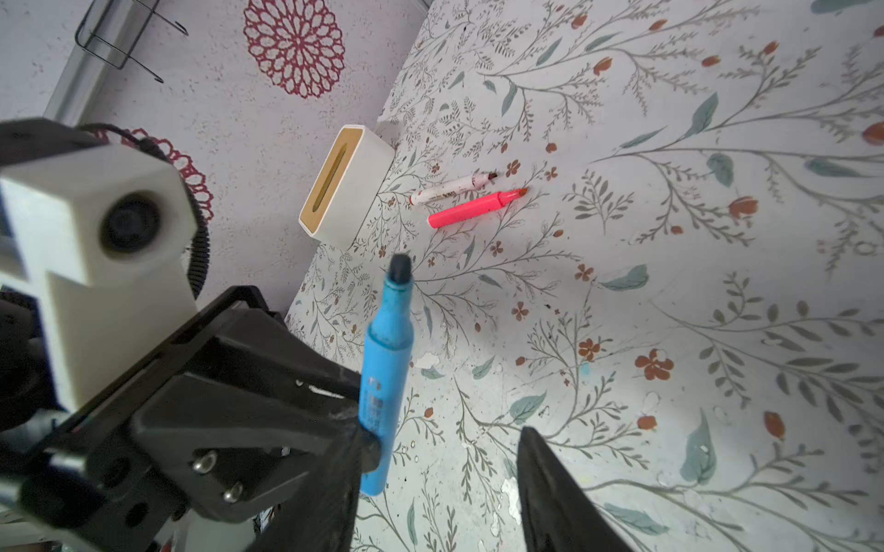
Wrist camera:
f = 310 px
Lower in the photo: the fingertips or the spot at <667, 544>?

The spot at <667, 544>.

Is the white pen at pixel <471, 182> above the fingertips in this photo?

Yes.

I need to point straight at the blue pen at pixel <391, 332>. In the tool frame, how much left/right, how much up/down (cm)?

1.2 cm to the left; 3.3 cm up.

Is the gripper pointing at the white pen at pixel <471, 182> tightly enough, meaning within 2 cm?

No.

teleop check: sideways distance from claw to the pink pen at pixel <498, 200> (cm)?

5.8 cm to the right.

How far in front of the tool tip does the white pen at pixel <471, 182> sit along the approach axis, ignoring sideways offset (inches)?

10.2 in.

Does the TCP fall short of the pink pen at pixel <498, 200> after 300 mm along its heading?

No.

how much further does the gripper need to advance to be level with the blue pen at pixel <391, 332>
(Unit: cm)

0.8 cm.

